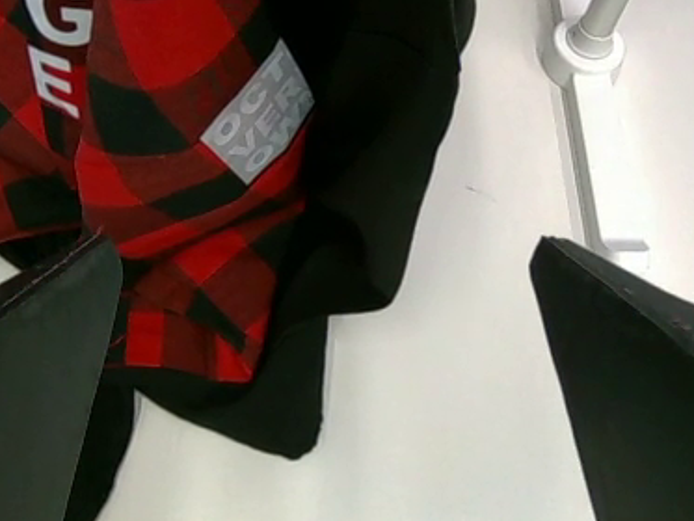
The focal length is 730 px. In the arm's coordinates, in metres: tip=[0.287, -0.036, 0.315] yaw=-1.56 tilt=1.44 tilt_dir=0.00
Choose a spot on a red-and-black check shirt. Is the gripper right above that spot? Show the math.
Red-and-black check shirt: at (114, 30)
Going straight down, the gripper lands at: (315, 494)
Error right in the image ≈ -0.067 m
Error up in the image ≈ 0.095 m
Image right, in the arm's axes = (cos(yaw), sin(yaw)) = (cos(-1.56), sin(-1.56)) = (0.011, -1.000)
Image up, in the arm's axes = (-sin(yaw), cos(yaw)) = (1.000, 0.011)
Move = error right * image right + error up * image up = -0.067 * (0.011, -1.000) + 0.095 * (1.000, 0.011) = (0.094, 0.068) m
Target = tip + move = (0.287, -0.036) + (0.094, 0.068) = (0.381, 0.032) m
Length of the move = sqrt(0.094^2 + 0.068^2) = 0.116 m
Lined up (within 0.02 m)? 0.116 >= 0.02, so no
